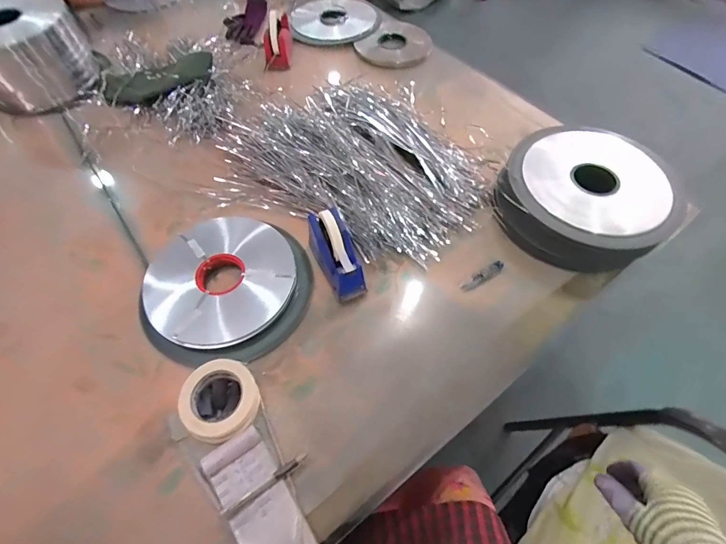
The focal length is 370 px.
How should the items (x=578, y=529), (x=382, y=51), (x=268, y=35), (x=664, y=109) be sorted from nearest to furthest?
(x=578, y=529), (x=268, y=35), (x=382, y=51), (x=664, y=109)

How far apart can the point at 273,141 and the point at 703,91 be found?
2276 mm

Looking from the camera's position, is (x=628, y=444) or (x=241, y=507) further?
(x=628, y=444)

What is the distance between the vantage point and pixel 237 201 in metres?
0.835

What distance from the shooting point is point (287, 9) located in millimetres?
1293

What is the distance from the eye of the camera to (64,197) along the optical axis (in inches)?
31.96

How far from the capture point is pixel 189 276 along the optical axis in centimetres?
77.8

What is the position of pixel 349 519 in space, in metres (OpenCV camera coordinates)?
(-0.019, 0.350, 0.522)

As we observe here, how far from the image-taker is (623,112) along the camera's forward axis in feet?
7.030

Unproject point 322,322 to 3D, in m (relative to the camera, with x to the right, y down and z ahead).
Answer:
(-0.075, 0.093, 0.689)

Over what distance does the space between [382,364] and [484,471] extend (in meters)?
0.827

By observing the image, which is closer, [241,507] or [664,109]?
[241,507]

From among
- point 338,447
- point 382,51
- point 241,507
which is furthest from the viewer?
point 382,51

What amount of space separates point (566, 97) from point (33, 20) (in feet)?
8.175

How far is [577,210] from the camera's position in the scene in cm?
73.1

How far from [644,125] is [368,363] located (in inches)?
90.61

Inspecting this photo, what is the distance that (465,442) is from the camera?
1.263 m

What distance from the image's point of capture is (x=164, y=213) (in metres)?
0.891

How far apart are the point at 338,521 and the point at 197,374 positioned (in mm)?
306

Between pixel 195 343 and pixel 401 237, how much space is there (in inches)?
16.89

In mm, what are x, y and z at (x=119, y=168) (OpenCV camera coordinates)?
(-665, -283, 1016)

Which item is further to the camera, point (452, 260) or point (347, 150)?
point (347, 150)

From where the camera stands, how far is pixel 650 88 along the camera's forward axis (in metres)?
2.126
